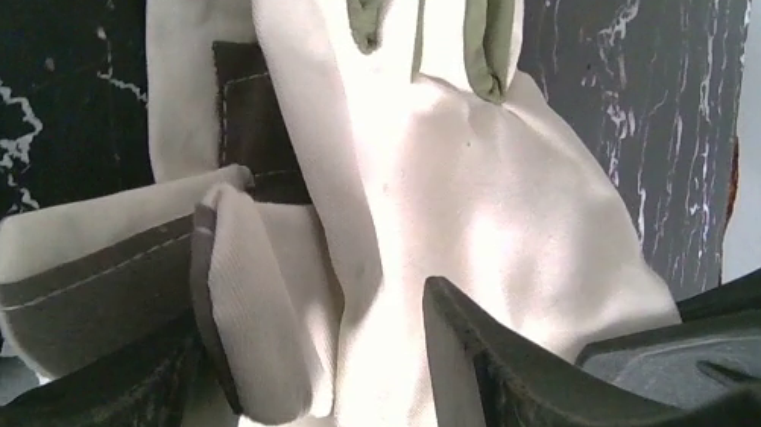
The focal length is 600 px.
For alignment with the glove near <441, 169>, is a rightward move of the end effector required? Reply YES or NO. YES
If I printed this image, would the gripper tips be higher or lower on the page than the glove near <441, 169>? lower
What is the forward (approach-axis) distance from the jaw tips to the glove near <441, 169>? 46 millimeters
